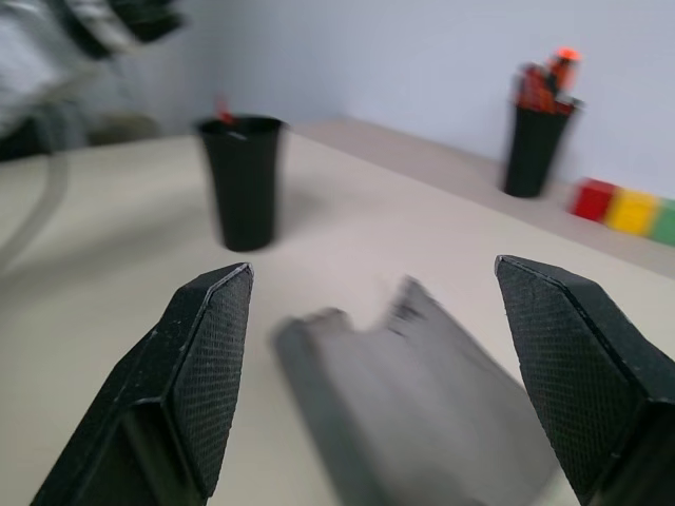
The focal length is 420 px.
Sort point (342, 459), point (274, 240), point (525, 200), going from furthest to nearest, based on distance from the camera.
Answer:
point (525, 200), point (274, 240), point (342, 459)

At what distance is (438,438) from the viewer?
0.230m

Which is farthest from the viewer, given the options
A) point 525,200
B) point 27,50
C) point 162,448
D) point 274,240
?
point 525,200

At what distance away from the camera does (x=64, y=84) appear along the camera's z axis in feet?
0.894

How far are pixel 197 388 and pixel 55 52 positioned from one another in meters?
0.292

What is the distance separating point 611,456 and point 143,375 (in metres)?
0.070

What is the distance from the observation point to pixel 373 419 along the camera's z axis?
0.242m

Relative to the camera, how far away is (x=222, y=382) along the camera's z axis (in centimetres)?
7.7

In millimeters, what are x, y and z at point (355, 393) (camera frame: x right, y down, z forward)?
(14, 87, 257)

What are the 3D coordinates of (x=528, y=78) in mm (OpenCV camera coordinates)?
(242, -216, 511)

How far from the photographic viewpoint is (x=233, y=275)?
0.089 m

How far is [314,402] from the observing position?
0.740 feet

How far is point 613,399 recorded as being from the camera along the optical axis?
6.0cm

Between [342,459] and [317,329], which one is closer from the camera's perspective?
[342,459]

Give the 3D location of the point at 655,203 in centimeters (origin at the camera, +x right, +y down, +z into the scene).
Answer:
(35.7, -5.4, 45.6)

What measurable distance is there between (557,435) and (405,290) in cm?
23.2

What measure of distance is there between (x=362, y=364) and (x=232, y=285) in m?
0.206

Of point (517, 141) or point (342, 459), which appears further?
point (517, 141)

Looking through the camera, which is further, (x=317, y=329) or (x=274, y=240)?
(x=274, y=240)

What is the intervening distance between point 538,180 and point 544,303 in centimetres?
53.3

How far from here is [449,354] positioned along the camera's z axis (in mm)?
273

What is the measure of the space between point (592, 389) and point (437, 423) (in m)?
0.191

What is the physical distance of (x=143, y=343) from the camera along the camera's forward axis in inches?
2.59
